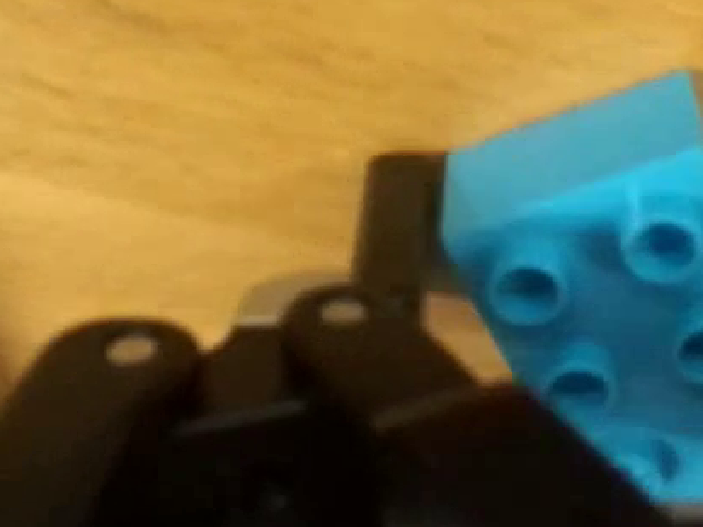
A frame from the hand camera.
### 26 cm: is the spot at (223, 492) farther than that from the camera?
No

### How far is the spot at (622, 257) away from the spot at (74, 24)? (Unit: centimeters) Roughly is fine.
7 cm

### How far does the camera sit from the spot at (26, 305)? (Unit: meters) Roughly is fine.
0.19 m

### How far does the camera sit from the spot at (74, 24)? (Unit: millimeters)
155 mm

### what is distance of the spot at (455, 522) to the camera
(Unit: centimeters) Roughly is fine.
9 cm

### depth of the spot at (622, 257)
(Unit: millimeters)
145 mm

